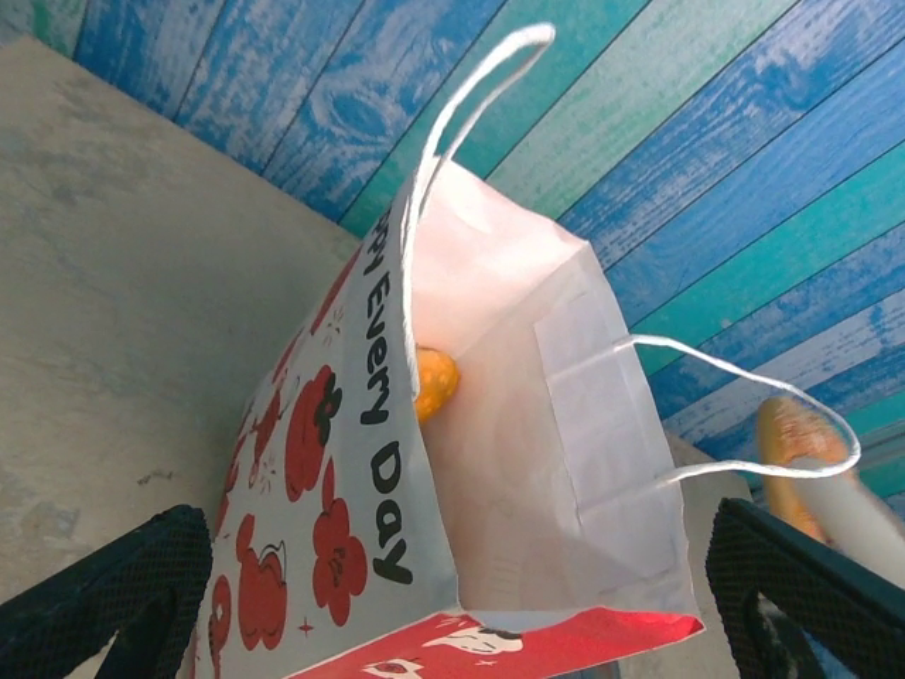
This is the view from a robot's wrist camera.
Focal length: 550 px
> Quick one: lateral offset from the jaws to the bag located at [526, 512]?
3.7 centimeters to the right.
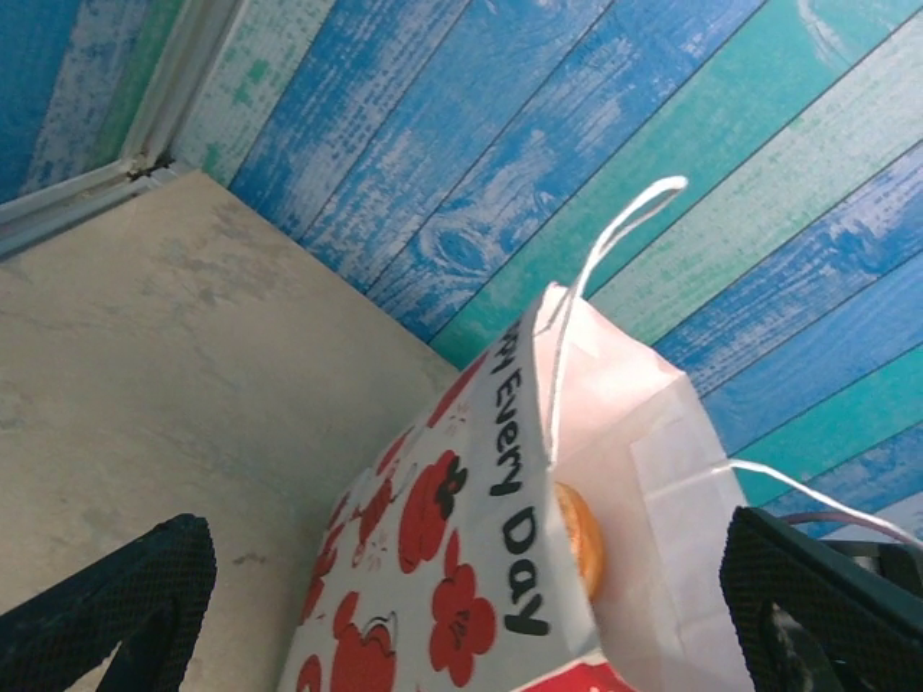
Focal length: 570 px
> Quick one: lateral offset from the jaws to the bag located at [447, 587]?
0.7 centimeters to the left.
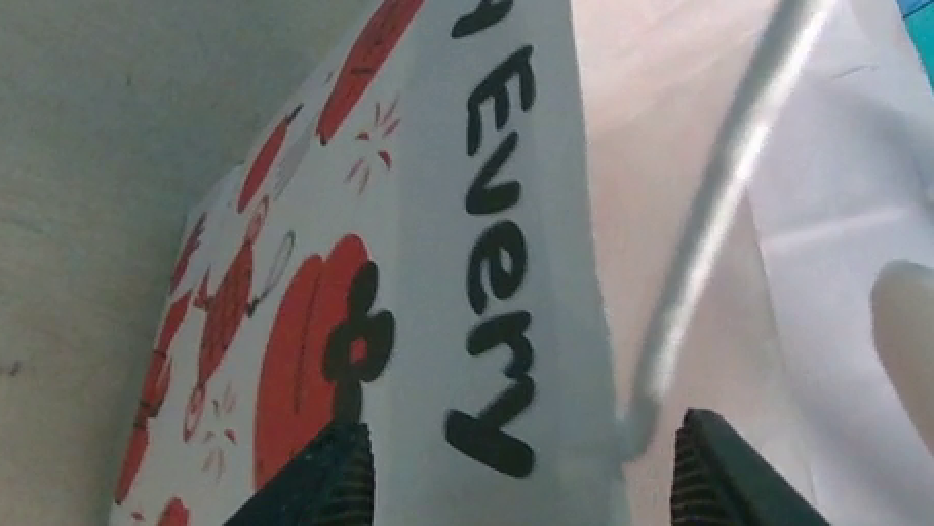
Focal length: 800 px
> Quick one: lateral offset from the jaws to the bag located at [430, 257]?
1.5 centimeters to the left.
